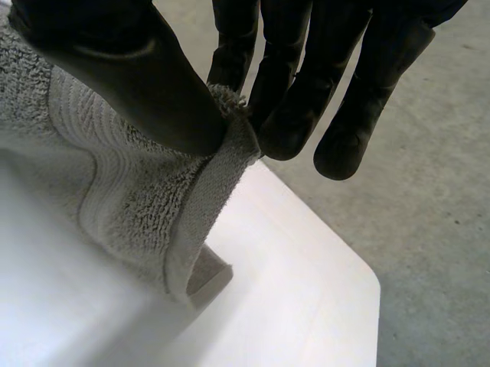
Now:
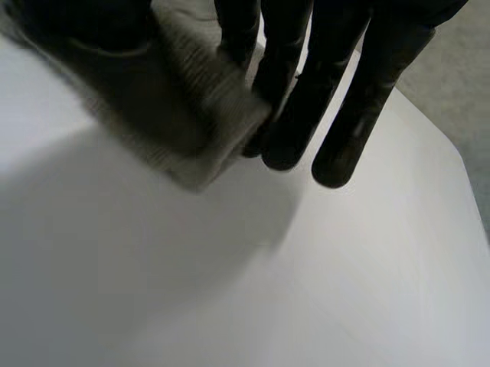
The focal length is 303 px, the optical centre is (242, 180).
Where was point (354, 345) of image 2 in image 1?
out of view
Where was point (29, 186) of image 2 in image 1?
out of view
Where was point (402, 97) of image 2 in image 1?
[333, 237]
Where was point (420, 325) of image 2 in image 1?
out of view
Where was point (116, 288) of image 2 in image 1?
out of view
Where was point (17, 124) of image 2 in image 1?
[65, 350]
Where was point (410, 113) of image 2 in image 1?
[335, 254]
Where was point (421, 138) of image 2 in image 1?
[337, 281]
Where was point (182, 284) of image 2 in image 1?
out of view
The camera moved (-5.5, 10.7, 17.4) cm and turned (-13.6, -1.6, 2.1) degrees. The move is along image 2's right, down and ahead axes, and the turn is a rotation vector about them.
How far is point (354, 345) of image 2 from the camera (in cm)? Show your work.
Same point in image 1: out of view, so can't triangulate
Estimated depth ≈ 14.7 cm
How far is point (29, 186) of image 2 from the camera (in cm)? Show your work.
Same point in image 1: out of view, so can't triangulate
Estimated depth ≈ 10.3 cm
